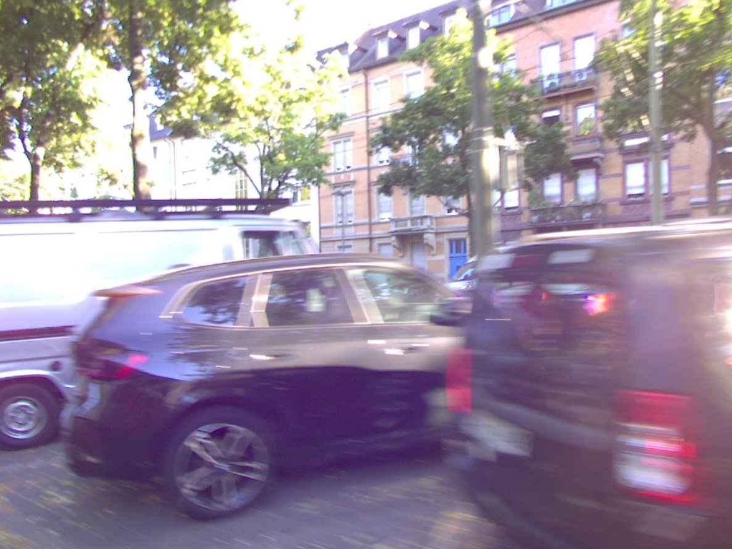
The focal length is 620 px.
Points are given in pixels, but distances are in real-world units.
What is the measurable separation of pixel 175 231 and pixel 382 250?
2.61 meters

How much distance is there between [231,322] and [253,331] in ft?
0.51

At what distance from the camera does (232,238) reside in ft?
21.0

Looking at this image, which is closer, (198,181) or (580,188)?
(580,188)

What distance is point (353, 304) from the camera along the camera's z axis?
433 centimetres

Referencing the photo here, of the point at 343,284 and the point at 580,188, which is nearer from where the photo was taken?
the point at 343,284

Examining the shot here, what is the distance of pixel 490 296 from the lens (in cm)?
302

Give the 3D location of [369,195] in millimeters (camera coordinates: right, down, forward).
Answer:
(244, -5219, 42476)

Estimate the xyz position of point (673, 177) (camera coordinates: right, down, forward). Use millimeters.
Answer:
(15351, -4703, 31018)

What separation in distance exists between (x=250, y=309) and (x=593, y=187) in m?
32.6

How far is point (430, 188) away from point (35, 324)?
17.4 m

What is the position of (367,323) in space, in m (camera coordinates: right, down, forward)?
(0.01, 0.33, 4.33)

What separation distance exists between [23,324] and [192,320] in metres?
2.75

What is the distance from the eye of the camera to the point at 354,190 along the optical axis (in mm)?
43019

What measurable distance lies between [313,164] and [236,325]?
73.3 ft

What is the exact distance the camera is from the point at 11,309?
560cm

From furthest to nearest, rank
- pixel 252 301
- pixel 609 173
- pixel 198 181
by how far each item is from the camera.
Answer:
pixel 198 181 → pixel 609 173 → pixel 252 301

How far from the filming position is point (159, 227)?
6150 millimetres

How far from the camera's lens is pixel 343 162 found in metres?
43.8

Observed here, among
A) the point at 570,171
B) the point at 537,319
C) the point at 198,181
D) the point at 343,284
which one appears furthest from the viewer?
the point at 198,181

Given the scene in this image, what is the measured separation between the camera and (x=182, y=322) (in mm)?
3785

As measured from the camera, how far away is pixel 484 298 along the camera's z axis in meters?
3.05
